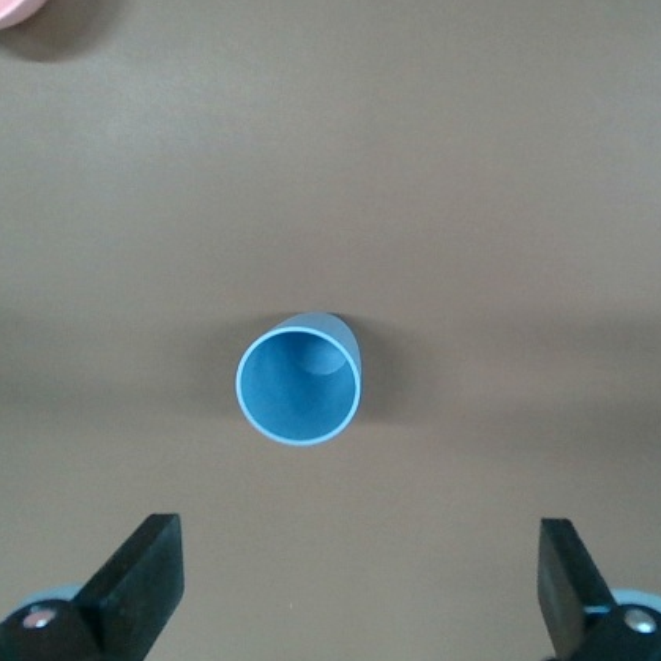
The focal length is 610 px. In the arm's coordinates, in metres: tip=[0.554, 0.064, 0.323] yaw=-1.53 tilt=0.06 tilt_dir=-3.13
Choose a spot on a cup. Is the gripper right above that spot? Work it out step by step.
Cup: pixel (298, 373)
Where the gripper would land: (389, 316)
Error right in the picture ≈ -0.071 m
Error up in the picture ≈ -0.041 m
Picture right, in the arm's axes = (cos(yaw), sin(yaw)) = (cos(-1.53), sin(-1.53)) = (0.041, -0.999)
Picture up, in the arm's axes = (-sin(yaw), cos(yaw)) = (0.999, 0.041)
Move = error right * picture right + error up * picture up = -0.071 * (0.041, -0.999) + (-0.041) * (0.999, 0.041) = (-0.044, 0.069) m
Goal = tip + move = (0.554, 0.064) + (-0.044, 0.069) = (0.510, 0.133) m
Distance to move = sqrt((-0.044)^2 + 0.069^2) = 0.082 m
Lined up (within 0.02 m)? 0.082 >= 0.02, so no
